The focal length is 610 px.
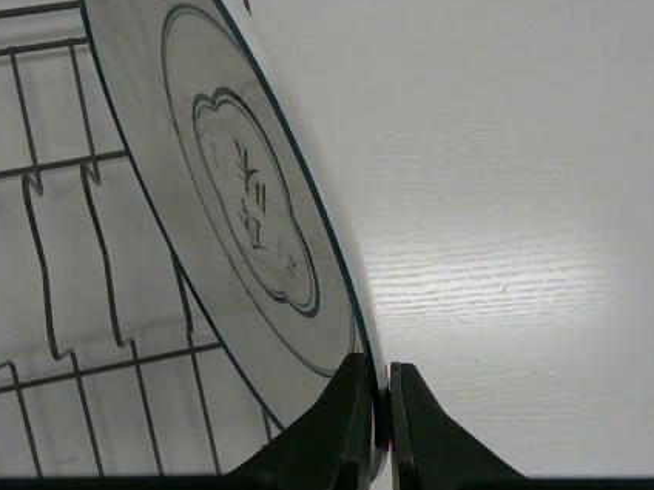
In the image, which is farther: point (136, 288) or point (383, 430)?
point (136, 288)

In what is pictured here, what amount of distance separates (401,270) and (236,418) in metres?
0.13

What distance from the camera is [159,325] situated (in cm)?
35.0

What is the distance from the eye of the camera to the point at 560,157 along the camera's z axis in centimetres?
36.3

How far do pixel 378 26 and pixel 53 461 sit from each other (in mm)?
310

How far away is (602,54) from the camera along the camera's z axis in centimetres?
36.6

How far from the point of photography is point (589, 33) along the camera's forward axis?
0.37m

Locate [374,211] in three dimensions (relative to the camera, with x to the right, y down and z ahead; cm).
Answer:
(2.8, -1.9, 35.7)

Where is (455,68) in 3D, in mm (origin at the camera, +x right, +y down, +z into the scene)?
(77, -105, 363)

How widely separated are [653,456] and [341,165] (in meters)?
0.27

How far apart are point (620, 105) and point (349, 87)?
6.63 inches

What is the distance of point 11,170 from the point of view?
351mm

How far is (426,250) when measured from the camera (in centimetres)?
35.7

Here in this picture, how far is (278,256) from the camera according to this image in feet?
0.58

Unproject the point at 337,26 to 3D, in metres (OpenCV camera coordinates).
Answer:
(0.007, -0.126, 0.362)

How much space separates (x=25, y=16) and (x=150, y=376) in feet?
0.69

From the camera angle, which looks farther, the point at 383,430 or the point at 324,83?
the point at 324,83

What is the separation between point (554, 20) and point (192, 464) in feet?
1.12

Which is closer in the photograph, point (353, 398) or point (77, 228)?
point (353, 398)

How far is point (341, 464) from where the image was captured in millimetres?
83

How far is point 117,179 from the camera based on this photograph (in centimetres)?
35.3
